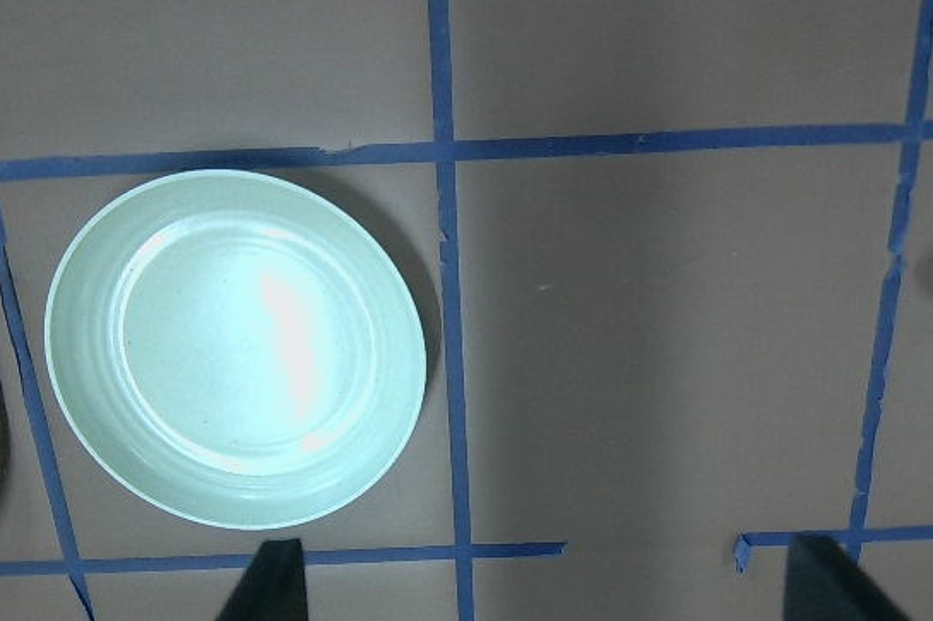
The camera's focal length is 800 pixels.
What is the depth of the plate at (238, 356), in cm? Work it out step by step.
Physical span: about 19.5 cm
Opposite edges: (47, 348), (423, 348)
Span in pixels = 423 - 47 = 376 px
Distance from the camera = focal length * physical span / span in pixels = 800 * 19.5 / 376 = 41.5 cm
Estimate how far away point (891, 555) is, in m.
0.489
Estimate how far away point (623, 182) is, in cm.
41.2
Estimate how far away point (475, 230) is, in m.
0.419
